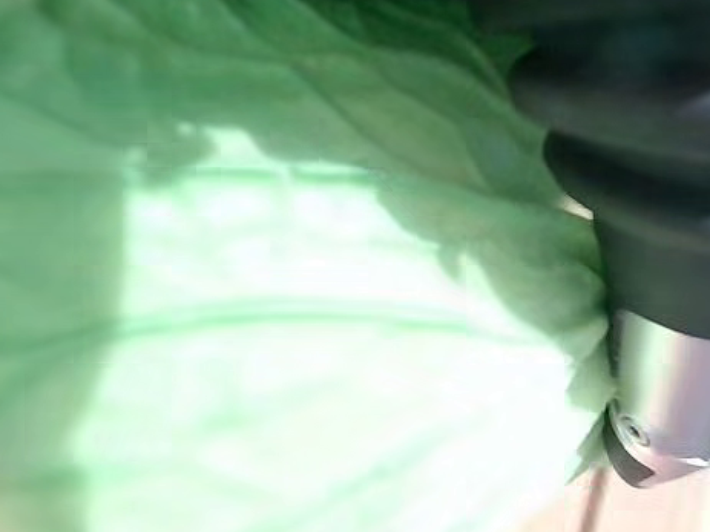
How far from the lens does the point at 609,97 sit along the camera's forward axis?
2.22 inches

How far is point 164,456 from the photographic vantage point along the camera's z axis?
0.07m

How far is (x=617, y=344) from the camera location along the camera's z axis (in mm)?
96

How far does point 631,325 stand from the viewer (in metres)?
0.09

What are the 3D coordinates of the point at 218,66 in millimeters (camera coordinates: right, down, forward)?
(-20, -30, 73)

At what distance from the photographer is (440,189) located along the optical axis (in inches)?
3.17

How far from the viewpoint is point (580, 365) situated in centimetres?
9.5

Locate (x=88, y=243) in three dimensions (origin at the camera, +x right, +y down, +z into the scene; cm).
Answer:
(-3.5, -0.3, 6.5)

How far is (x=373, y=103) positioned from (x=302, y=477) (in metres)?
0.06

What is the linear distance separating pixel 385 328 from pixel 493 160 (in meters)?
0.04

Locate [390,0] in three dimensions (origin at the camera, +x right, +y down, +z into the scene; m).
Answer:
(0.006, -0.048, 0.087)

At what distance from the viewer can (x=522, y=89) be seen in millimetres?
67

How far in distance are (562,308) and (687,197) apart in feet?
0.11

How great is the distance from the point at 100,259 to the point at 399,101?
52 millimetres

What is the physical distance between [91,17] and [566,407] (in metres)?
0.11

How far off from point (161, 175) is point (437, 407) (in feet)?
0.18

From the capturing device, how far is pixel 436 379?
79 millimetres

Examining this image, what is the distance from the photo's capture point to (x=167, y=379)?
66mm

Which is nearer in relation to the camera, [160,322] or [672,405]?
[160,322]
